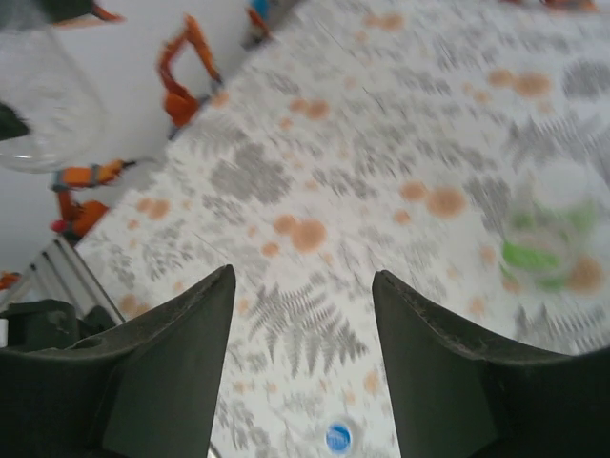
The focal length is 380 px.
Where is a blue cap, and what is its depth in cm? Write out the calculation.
Position in the image: (335, 438)
Edges: (326, 438), (350, 438)
Apparent size = 350 − 326 = 24 px
True size ≈ 2.4 cm
Depth = focal length × true size / apparent size = 380 × 2.4 / 24 = 38.0 cm
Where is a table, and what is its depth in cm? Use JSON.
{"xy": [381, 143], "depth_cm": 51.5}
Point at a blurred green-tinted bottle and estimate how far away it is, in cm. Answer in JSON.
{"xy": [545, 234], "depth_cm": 27.1}
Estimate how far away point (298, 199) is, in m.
0.523
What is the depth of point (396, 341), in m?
0.109
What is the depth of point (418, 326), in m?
0.089
